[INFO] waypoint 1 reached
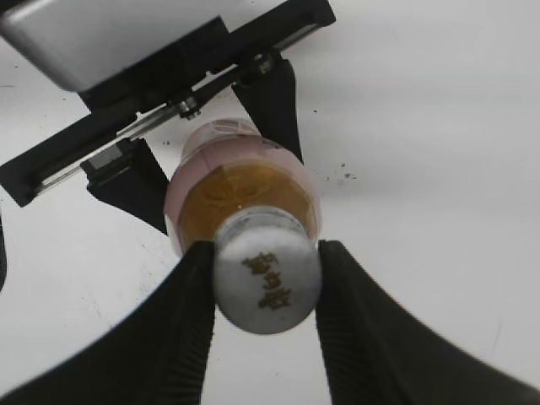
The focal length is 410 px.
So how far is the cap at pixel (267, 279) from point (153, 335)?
Around 3 cm.

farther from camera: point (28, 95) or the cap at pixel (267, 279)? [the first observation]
Point (28, 95).

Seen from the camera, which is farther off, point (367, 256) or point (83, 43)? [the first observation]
Point (367, 256).

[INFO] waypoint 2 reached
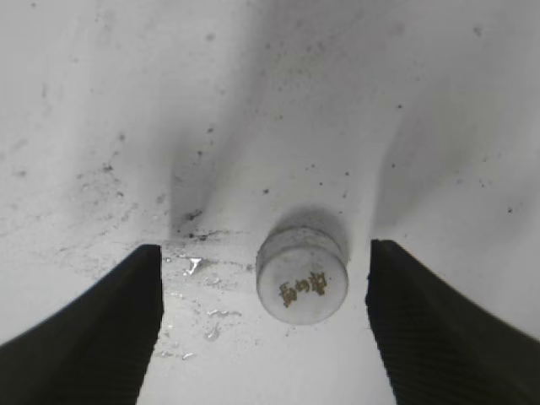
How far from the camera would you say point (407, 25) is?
Around 11 cm.

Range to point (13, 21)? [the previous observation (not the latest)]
Around 9 cm.

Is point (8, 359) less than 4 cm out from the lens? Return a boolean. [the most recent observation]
False

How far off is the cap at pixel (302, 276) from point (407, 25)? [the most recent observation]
Around 8 cm.

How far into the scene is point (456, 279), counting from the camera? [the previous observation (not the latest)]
Around 36 cm.

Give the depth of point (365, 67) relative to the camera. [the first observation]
Around 32 cm.

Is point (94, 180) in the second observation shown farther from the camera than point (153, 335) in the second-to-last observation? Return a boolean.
True

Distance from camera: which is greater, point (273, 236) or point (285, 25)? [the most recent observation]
Point (273, 236).

